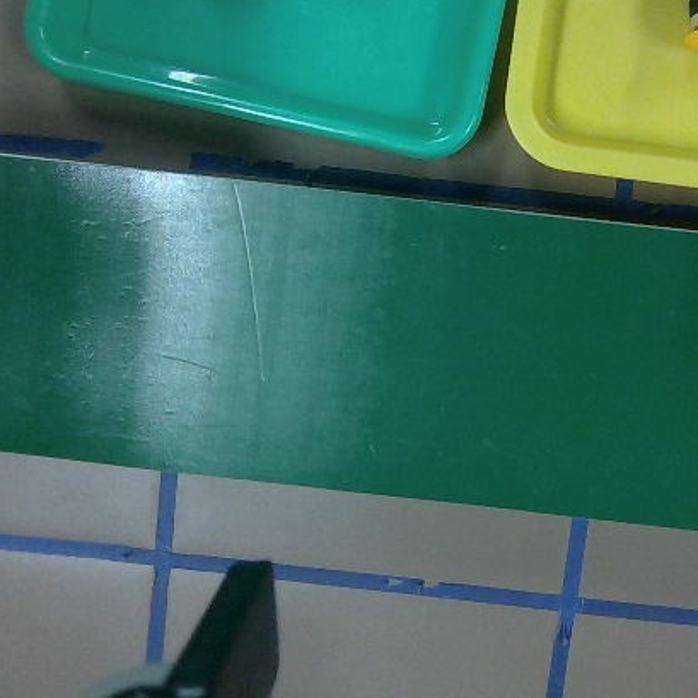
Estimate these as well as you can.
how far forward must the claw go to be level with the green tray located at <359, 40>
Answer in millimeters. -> 302 millimeters.
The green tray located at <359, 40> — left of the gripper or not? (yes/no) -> Yes.
